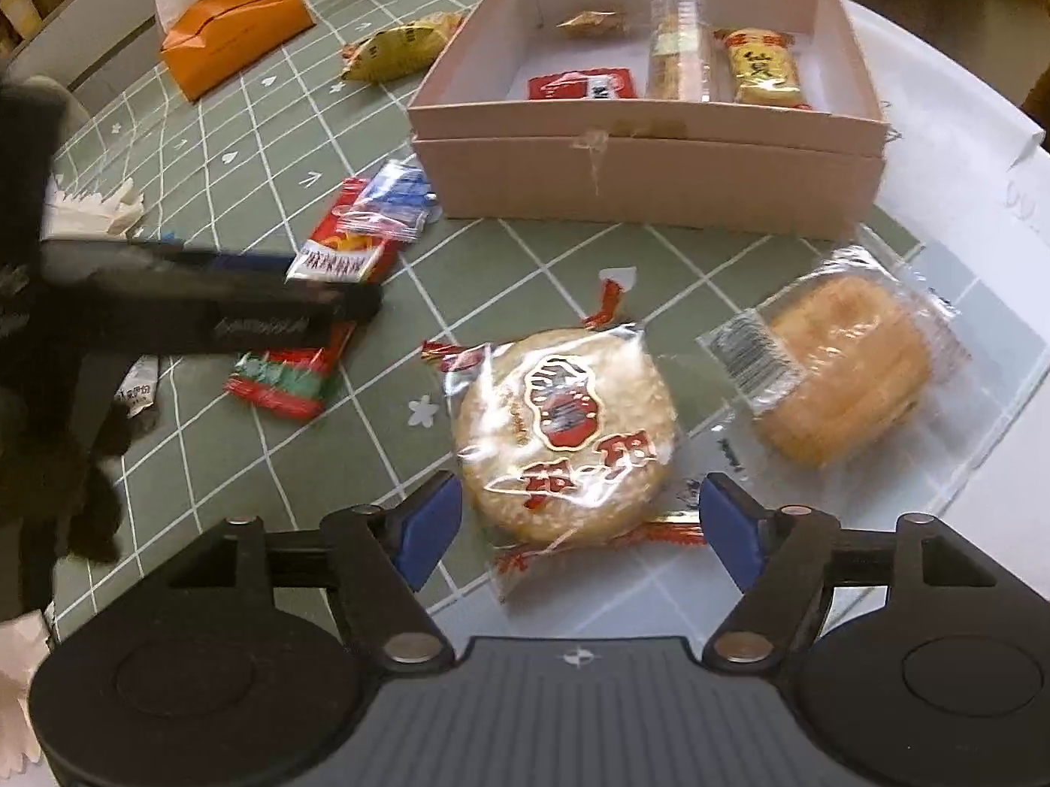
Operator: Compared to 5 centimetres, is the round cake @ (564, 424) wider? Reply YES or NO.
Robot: YES
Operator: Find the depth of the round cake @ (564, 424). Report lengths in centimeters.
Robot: 18.2
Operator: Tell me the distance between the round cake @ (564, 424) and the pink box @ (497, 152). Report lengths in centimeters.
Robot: 12.0
